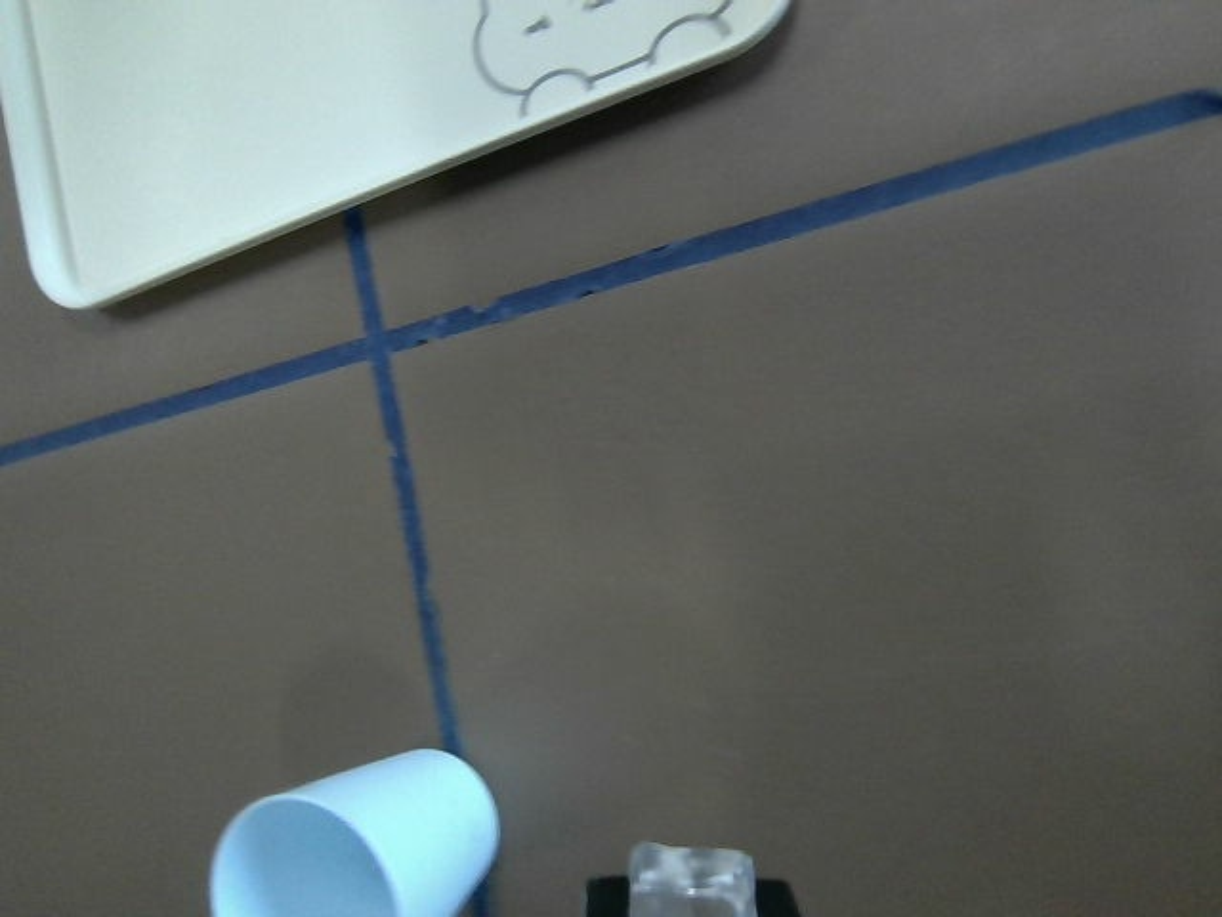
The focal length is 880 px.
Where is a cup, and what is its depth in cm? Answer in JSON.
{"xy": [388, 839], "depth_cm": 28.6}
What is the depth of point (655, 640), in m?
0.334
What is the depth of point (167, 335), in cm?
41.5
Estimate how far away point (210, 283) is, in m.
0.406
